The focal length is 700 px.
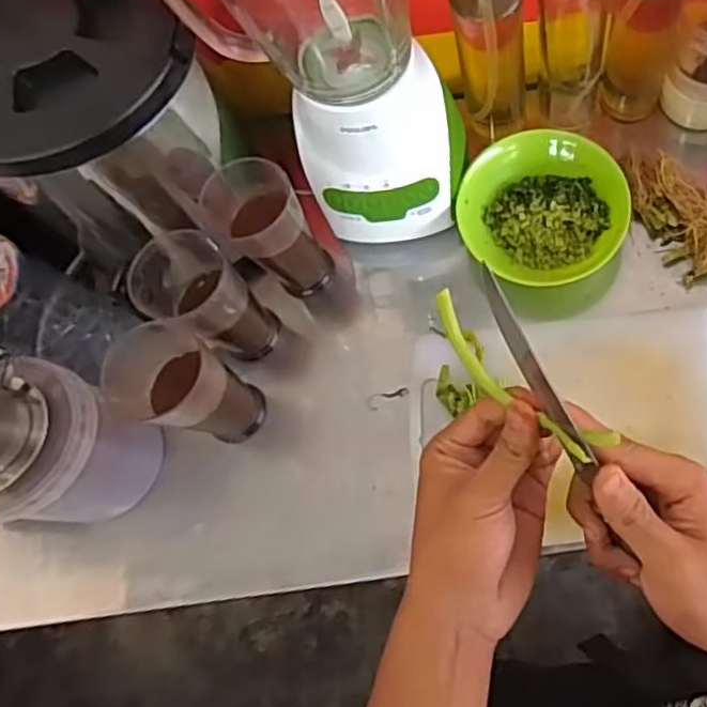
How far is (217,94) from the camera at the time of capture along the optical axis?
0.66m

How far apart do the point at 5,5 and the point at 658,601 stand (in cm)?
63.2

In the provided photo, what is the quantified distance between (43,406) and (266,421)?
21.0 centimetres

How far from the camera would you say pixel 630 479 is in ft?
1.17

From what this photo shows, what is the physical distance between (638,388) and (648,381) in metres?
0.01

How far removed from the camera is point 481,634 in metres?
0.39

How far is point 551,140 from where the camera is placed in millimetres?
648

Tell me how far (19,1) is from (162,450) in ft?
1.38

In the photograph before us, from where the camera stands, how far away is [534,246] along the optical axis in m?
0.68

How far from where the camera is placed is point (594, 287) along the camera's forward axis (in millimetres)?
748

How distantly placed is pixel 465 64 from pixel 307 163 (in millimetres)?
181

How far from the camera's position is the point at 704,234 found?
24.65 inches

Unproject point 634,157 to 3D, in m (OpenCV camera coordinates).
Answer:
(0.298, -0.208, 0.678)

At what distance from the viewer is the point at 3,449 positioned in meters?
0.63

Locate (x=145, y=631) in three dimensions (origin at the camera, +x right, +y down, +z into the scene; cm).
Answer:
(-35.6, 50.1, 151.3)

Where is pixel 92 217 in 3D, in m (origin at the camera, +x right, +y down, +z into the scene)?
(-0.227, -0.130, 0.696)

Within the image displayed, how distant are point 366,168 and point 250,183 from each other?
0.12 m

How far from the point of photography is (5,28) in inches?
23.76
